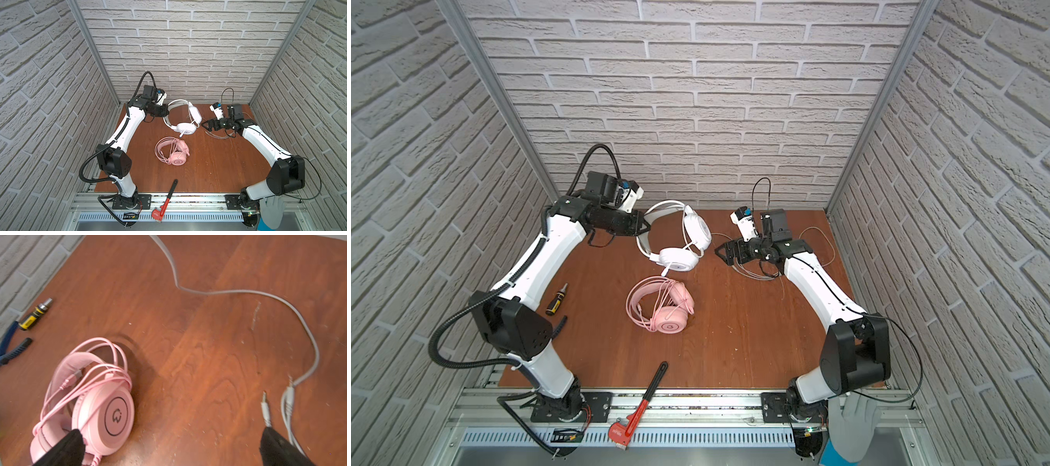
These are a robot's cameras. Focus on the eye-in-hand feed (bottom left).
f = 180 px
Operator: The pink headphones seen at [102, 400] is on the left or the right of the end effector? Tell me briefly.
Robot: Left, that's it.
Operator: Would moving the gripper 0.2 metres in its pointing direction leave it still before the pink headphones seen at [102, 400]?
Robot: No.
